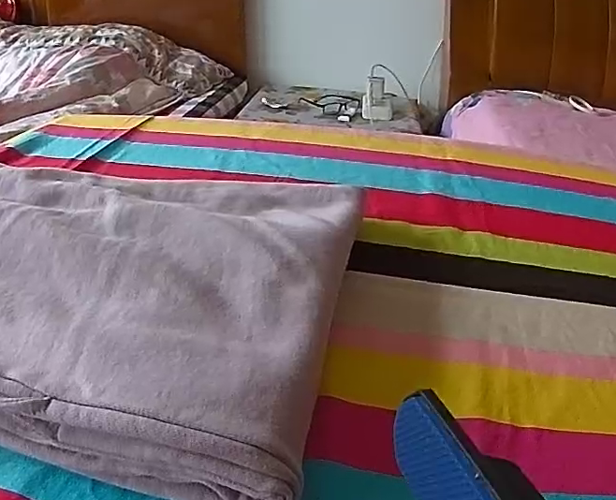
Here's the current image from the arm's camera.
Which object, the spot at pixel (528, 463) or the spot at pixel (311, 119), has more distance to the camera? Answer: Depth comparison of the spot at pixel (528, 463) and the spot at pixel (311, 119): the farther is the spot at pixel (311, 119).
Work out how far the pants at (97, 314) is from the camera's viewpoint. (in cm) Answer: Along the camera's viewing axis, the pants at (97, 314) is 27.5 cm out.
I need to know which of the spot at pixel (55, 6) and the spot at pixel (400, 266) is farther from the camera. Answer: Of the spot at pixel (55, 6) and the spot at pixel (400, 266), the one with the larger depth is the spot at pixel (55, 6).
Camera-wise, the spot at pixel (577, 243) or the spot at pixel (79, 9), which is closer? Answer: Depth-wise, of the spot at pixel (577, 243) and the spot at pixel (79, 9), the nearer is the spot at pixel (577, 243).
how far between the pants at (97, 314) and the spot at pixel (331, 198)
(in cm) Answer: From the pants at (97, 314) to the spot at pixel (331, 198) it is 20.3 cm.
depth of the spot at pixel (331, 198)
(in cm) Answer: The distance between the lens and the spot at pixel (331, 198) is 42.1 cm.
